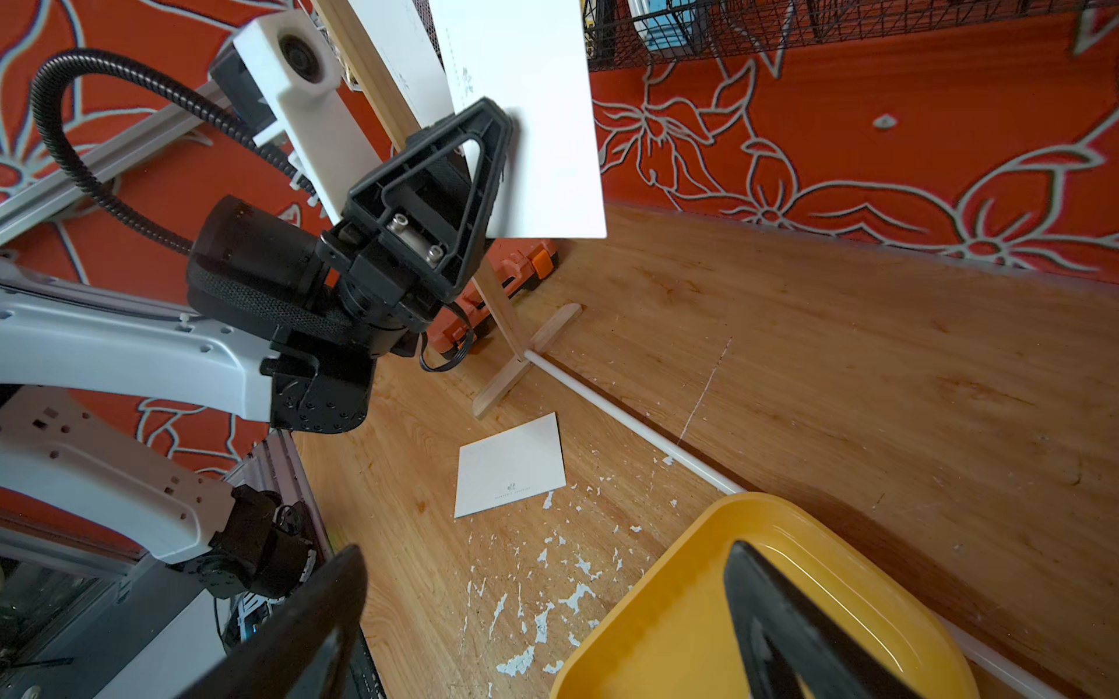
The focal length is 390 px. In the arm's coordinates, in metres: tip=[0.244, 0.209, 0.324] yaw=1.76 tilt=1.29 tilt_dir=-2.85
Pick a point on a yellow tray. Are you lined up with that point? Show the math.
Yellow tray: pixel (662, 649)
Going straight down, the gripper lands: below the image
Gap right in the image: about -0.013 m
Gap up in the image: about 0.035 m
Image right, in the arm's axes = (cos(yaw), sin(yaw)) = (cos(1.76), sin(1.76)) = (-0.188, 0.982)
Image up, in the arm's axes = (-sin(yaw), cos(yaw)) = (-0.982, -0.188)
Move = gap right * image right + gap up * image up = -0.013 * (-0.188, 0.982) + 0.035 * (-0.982, -0.188) = (-0.032, -0.019) m
Goal = tip + move = (0.244, 0.209) + (-0.032, -0.019) = (0.212, 0.190) m
Distance to move = sqrt((-0.032)^2 + (-0.019)^2) = 0.037 m
Lined up (within 0.02 m)? 0.037 >= 0.02, so no
